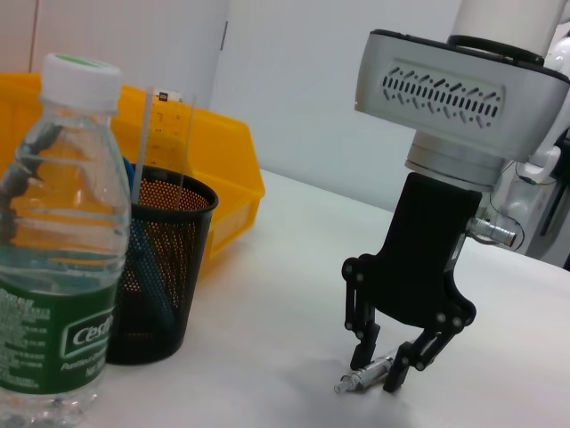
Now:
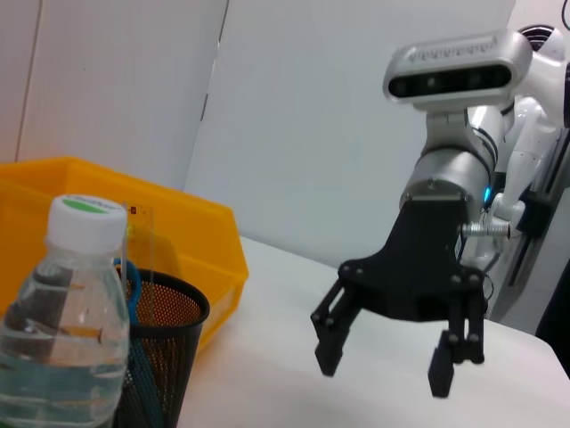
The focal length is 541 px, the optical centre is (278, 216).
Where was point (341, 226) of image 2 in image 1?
[364, 158]
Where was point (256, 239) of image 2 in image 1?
[277, 172]
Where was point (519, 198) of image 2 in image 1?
[555, 143]
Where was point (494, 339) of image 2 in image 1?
[519, 269]
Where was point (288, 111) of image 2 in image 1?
[310, 37]
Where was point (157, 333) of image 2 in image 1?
[162, 216]
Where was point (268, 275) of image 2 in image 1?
[288, 204]
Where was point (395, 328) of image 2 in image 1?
hidden
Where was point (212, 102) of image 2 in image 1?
[232, 29]
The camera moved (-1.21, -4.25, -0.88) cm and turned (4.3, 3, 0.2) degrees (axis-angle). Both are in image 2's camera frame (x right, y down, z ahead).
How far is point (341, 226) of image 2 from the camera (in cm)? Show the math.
In image 1: (364, 158)
Lens distortion: small
Corrected for the turn = (364, 158) rotated by (-4.3, -3, -0.2) degrees = (335, 199)
Parallax in y = 199 − 226 = -27 px
Pixels from centre = 199 − 216 = -17 px
Depth = (focal length × move down − pixels from centre × move ahead) ÷ parallax = (541 × (-4.25) − (-17) × (-0.88)) ÷ (-27) = (-2299.25 − 14.96) ÷ (-27) = -2314.21 ÷ (-27) = 85.7 cm
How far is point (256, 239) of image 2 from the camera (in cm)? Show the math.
In image 1: (277, 172)
Lens distortion: small
Corrected for the turn = (277, 172) rotated by (-4.3, -3, -0.2) degrees = (249, 213)
Parallax in y = 213 − 239 = -26 px
Pixels from centre = 213 − 216 = -3 px
Depth = (focal length × move down − pixels from centre × move ahead) ÷ parallax = (541 × (-4.25) − (-3) × (-0.88)) ÷ (-26) = (-2299.25 − 2.64) ÷ (-26) = -2301.89 ÷ (-26) = 88.5 cm
